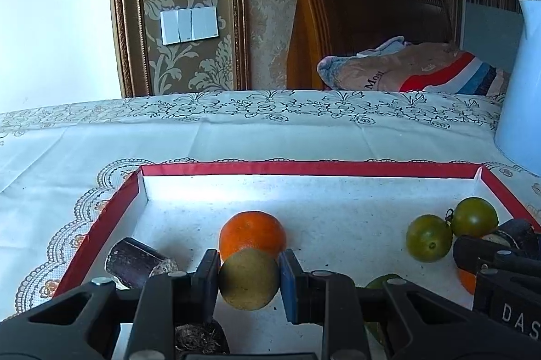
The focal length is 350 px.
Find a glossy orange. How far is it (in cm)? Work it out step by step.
Location: (253, 235)
Opposite edges: (219, 236), (285, 233)
Apparent size = sqrt((285 - 219)^2 + (236 - 233)^2) = 66 px
Real size: about 4.1 cm
Depth = focal length * real size / apparent size = 350 * 4.1 / 66 = 21.7 cm
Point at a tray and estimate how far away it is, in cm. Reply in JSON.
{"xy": [501, 187], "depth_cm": 23.8}
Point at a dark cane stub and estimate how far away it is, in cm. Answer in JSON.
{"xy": [135, 264], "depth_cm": 18.4}
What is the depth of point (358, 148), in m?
0.379
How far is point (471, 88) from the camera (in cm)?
131.1
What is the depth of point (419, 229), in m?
0.209
